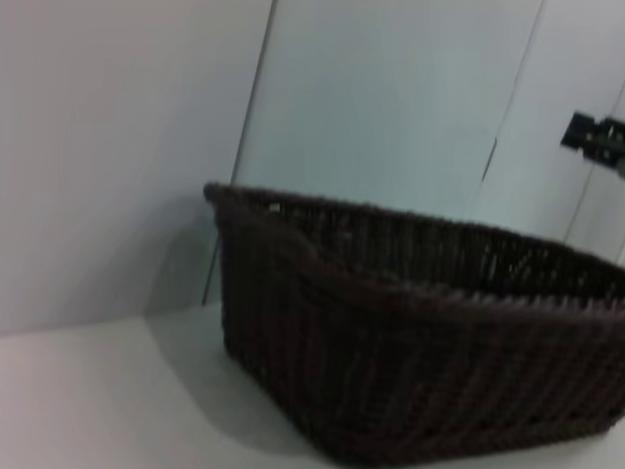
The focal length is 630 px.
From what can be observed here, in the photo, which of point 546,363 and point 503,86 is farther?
point 503,86

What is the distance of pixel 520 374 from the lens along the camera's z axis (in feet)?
1.33

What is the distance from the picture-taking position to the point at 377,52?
0.54 m

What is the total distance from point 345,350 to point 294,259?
60mm

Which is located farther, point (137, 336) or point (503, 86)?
point (503, 86)

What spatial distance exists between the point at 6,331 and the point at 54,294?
0.125ft

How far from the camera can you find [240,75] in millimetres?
470

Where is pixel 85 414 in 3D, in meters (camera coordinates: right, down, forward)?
(-0.131, 0.105, 0.367)

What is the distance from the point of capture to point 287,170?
1.743 feet

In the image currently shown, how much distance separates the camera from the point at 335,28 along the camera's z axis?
0.51 metres

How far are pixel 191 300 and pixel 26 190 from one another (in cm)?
17.6

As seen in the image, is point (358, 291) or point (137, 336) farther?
point (137, 336)

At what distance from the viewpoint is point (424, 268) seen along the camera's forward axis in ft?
1.98

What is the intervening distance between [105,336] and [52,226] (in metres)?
0.09

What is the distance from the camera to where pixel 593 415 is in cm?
50.1

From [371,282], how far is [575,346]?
0.17 m

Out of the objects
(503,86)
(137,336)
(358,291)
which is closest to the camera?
(358,291)

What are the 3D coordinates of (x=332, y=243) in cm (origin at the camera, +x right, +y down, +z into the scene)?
(1.7, 0.8, 54.0)

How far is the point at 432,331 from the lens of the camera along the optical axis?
34.4 centimetres

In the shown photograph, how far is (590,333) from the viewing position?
0.41 m

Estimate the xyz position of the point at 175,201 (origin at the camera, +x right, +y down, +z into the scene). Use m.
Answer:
(-0.103, -0.025, 0.479)

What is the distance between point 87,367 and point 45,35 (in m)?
0.21

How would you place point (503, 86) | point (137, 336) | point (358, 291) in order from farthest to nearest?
1. point (503, 86)
2. point (137, 336)
3. point (358, 291)
